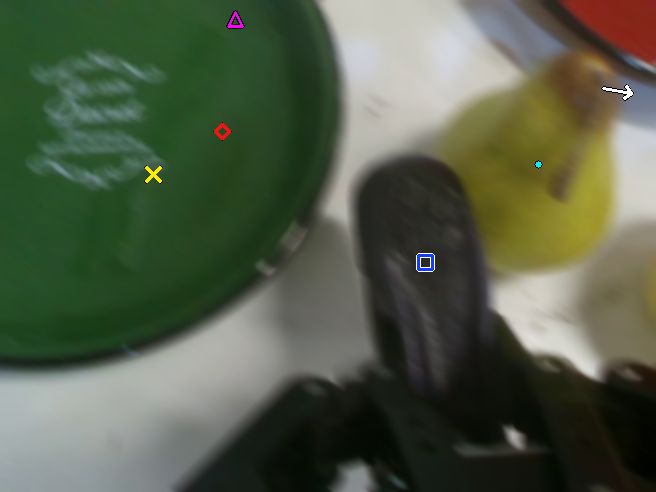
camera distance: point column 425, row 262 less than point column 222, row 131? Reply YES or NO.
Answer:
YES.
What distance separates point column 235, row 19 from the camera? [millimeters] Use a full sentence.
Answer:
Point column 235, row 19 appears at a camera distance of 290 mm.
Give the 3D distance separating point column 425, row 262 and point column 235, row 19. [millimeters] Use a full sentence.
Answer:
The distance from point column 425, row 262 to point column 235, row 19 is 178 mm.
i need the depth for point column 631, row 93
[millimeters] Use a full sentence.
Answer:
Seen from the camera, point column 631, row 93 lies at a depth of 315 mm.
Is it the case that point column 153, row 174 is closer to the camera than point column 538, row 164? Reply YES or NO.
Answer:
NO.
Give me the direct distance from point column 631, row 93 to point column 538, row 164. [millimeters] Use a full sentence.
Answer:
The distance separating point column 631, row 93 and point column 538, row 164 is roughly 139 mm.
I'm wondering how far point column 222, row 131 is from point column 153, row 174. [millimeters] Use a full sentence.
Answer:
Going straight from point column 153, row 174 to point column 222, row 131 covers 36 mm.
